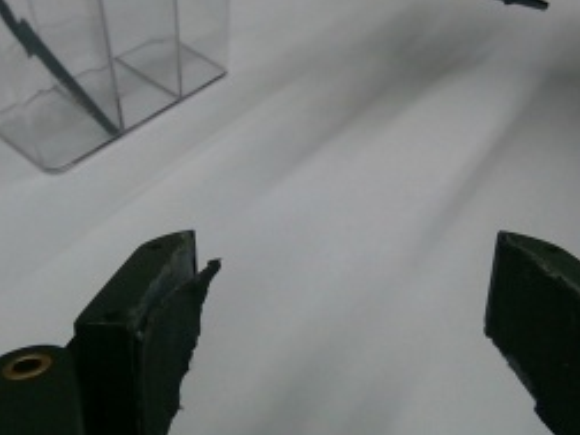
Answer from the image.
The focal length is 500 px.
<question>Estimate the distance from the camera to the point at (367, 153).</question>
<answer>About 27.9 centimeters.</answer>
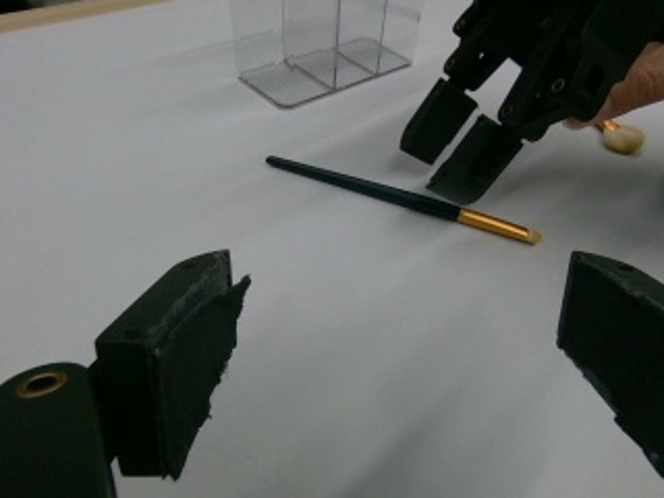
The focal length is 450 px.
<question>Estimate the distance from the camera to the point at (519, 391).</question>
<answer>About 17.3 centimeters.</answer>
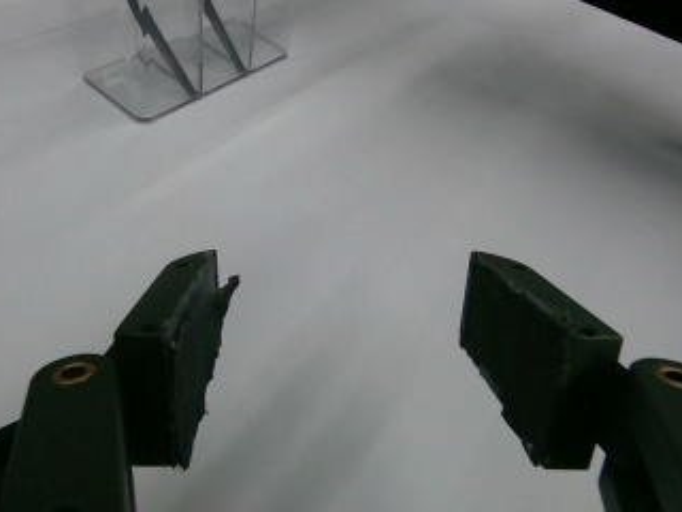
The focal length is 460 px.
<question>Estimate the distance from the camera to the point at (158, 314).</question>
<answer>About 7.2 centimeters.</answer>
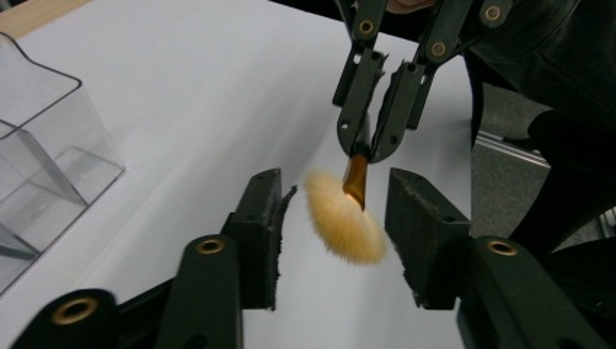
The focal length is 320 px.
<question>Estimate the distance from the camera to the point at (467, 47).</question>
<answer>About 12.0 centimeters.</answer>
